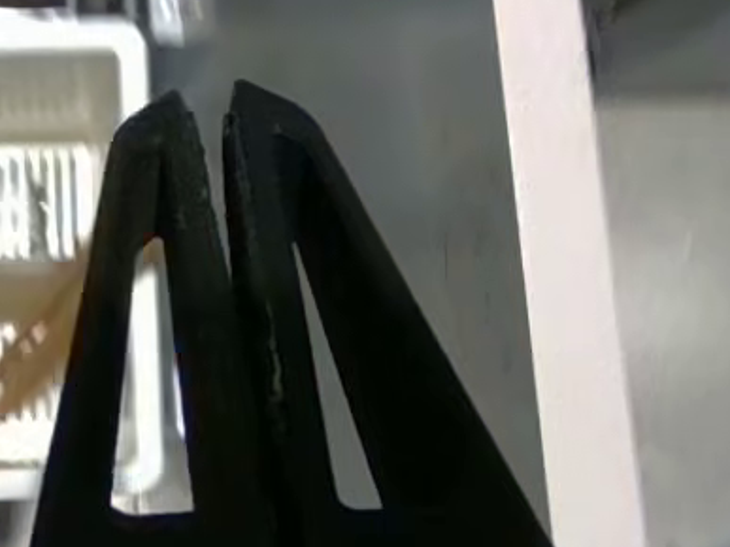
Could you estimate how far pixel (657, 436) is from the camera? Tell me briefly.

It's 107.1 centimetres away.

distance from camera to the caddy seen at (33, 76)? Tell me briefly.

It's 41.6 centimetres away.

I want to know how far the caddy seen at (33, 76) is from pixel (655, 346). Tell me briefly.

That's roughly 73.7 centimetres.

